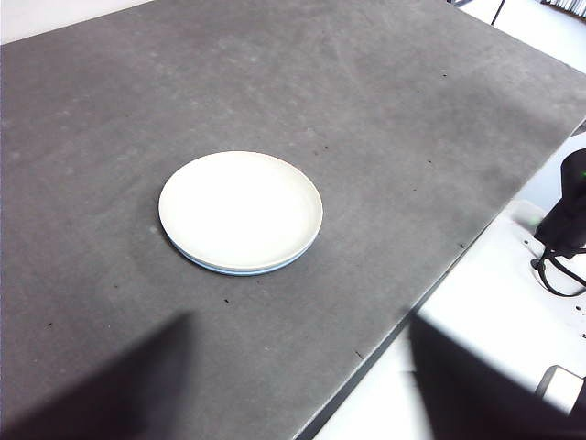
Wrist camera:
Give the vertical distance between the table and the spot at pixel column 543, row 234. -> about 1.6 cm
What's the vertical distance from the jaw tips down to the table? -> about 32.6 cm
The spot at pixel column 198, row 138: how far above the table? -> about 0.0 cm
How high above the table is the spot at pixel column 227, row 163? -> about 1.7 cm
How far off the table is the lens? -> about 44.1 cm
